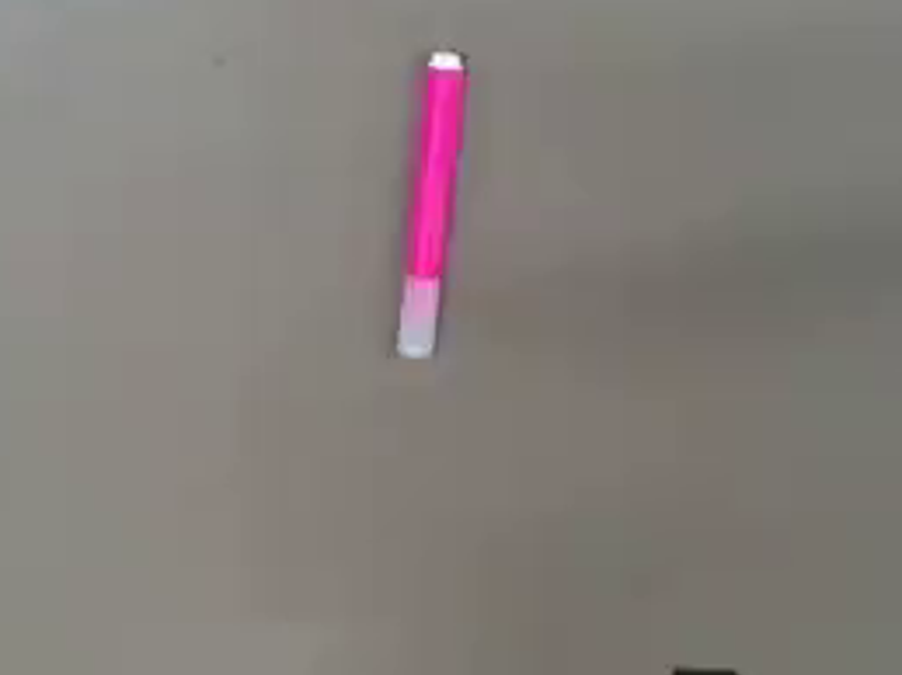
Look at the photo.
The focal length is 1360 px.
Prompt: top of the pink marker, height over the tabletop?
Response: The top of the pink marker is 1.5 cm above the tabletop.

